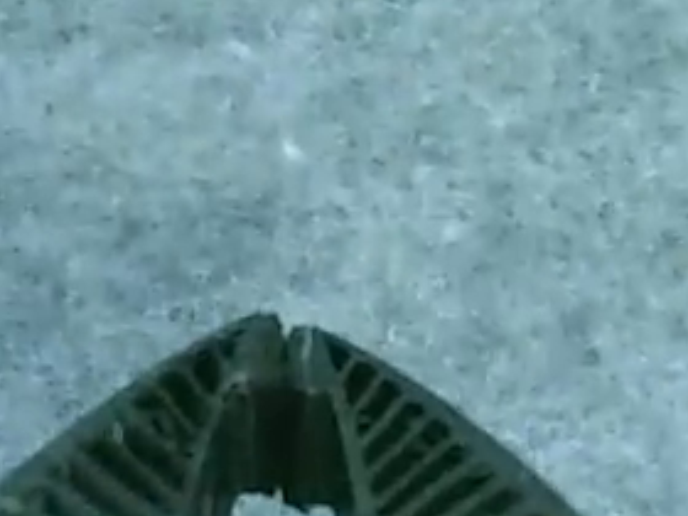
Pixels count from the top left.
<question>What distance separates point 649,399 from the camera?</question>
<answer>Roughly 0.144 m.</answer>
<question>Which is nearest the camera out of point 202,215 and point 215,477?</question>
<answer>That would be point 215,477.</answer>
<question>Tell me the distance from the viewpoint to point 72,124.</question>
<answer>Maybe 0.149 m.</answer>
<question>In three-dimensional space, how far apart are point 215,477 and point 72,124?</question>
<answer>~0.062 m</answer>
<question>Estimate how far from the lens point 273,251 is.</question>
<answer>The camera is 0.147 m from point 273,251.</answer>
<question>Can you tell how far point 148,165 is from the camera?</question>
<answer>Depth: 0.148 m.</answer>
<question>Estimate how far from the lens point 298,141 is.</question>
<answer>I'd say 0.147 m.</answer>
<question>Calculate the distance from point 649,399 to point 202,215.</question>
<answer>The distance is about 0.063 m.</answer>
